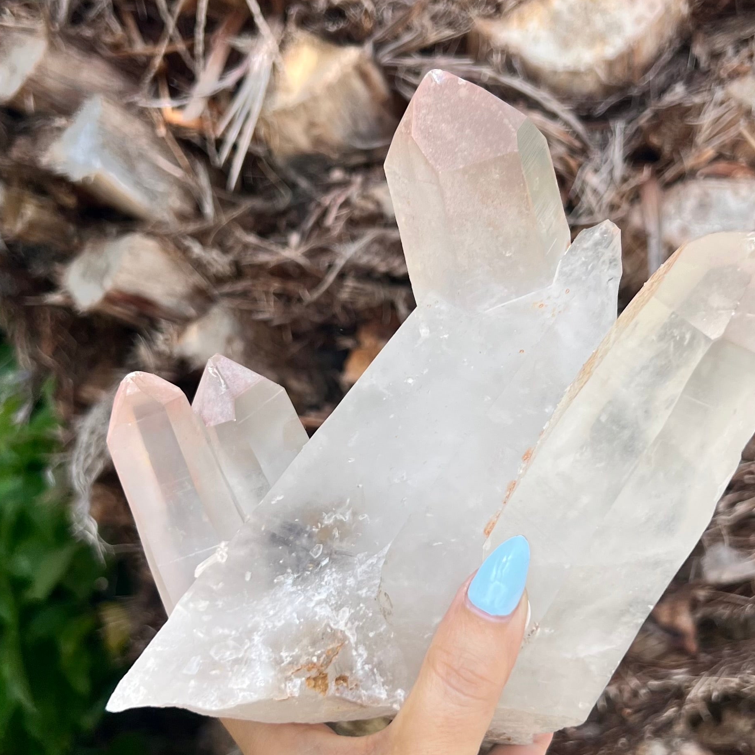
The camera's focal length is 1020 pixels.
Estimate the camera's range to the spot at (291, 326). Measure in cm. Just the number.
36.1
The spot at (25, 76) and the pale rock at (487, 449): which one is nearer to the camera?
pale rock at (487, 449)
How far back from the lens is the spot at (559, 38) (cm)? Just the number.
31.4
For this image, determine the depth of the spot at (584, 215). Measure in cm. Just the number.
32.8
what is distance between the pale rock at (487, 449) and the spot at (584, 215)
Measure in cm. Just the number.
9.7
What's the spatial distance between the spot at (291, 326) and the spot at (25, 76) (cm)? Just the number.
11.7
